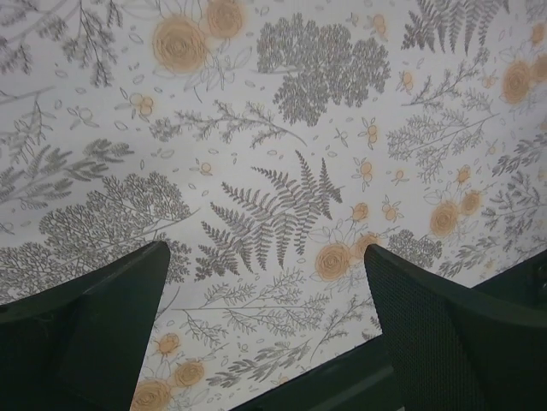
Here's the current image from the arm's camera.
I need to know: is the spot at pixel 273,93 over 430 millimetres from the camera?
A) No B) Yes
A
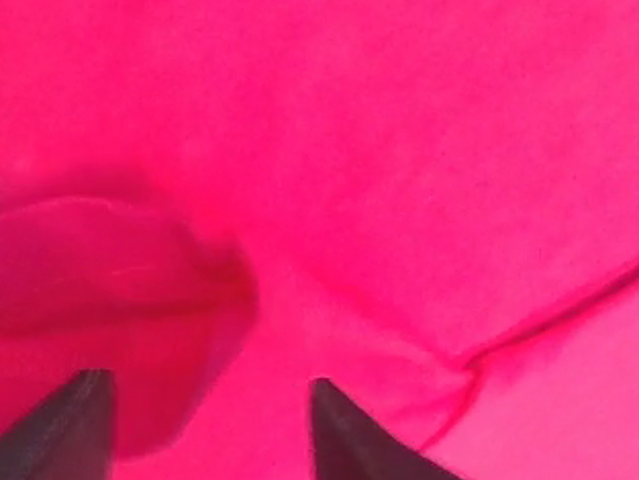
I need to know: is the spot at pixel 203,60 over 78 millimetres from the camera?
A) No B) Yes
B
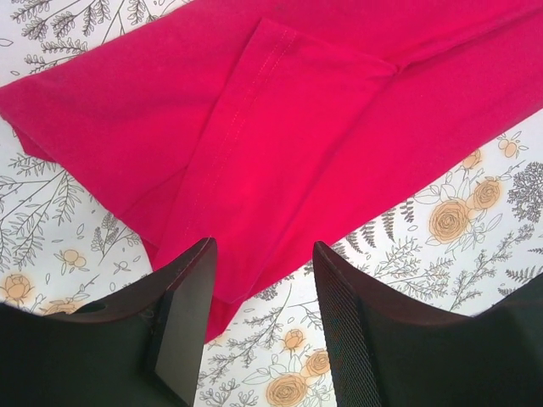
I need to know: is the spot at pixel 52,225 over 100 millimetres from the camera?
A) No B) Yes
B
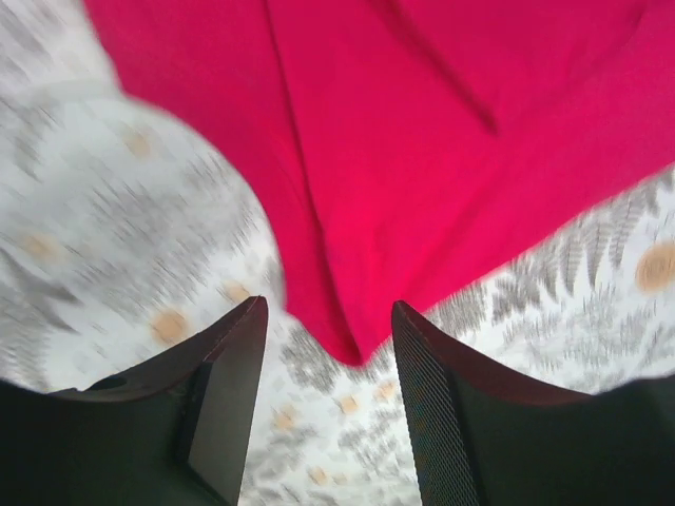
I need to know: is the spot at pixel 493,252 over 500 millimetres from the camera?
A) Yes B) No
B
